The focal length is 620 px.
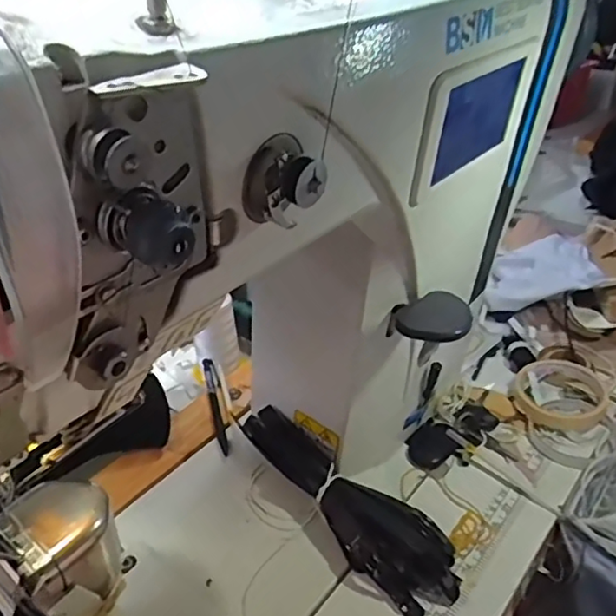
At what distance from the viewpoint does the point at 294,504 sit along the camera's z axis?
54.2cm

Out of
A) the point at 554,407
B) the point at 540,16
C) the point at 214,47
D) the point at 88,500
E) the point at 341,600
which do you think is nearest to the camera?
the point at 214,47

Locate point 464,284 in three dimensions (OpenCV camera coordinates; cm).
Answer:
(13.9, -2.1, 55.0)

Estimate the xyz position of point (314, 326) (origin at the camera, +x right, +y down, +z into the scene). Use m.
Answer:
(0.005, 0.015, 0.493)

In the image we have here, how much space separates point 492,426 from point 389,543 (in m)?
0.191

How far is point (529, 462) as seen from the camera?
579 millimetres

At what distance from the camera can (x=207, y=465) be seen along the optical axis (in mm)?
585

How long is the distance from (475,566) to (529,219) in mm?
573

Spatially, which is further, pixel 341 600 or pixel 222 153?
pixel 341 600

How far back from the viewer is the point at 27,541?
1.024ft

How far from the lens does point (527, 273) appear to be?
76.4cm

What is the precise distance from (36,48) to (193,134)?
6.1 centimetres

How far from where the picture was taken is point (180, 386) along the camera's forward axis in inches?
27.25

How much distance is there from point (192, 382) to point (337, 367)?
0.835 feet

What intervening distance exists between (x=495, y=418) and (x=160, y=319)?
45.6 cm

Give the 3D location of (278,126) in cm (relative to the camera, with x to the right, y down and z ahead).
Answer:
(-1.3, -7.7, 26.2)

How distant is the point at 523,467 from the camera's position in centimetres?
57.4

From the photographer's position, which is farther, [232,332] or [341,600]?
[232,332]

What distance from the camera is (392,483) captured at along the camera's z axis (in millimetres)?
569

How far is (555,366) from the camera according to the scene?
2.162ft

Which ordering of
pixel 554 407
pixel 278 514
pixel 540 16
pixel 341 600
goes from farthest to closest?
pixel 554 407, pixel 278 514, pixel 341 600, pixel 540 16

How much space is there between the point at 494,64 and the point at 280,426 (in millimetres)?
344

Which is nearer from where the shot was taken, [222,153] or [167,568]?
[222,153]
